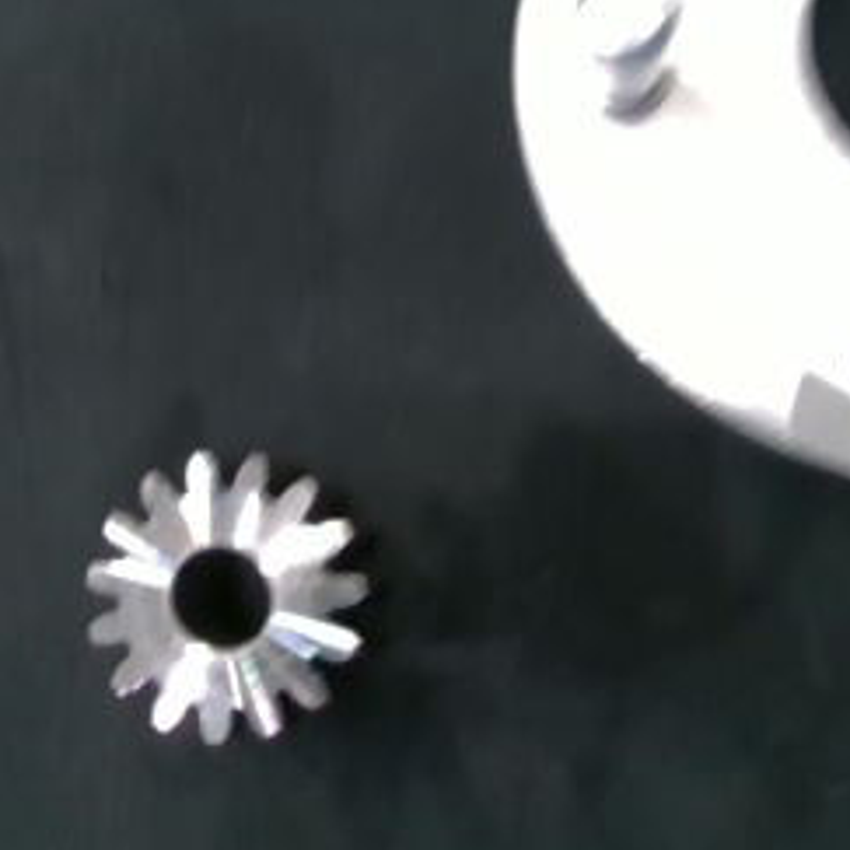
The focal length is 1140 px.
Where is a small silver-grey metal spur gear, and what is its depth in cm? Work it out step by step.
Pixel: (229, 589)
Edges: (216, 743), (234, 474)
Apparent size = sqrt((234 - 216)^2 + (743 - 474)^2) = 270 px
Actual size: about 4.0 cm
Distance = focal length * actual size / apparent size = 1140 * 4.0 / 270 = 16.9 cm
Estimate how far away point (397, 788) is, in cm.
18.5
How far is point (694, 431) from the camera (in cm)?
18.3
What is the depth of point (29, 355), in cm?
20.3
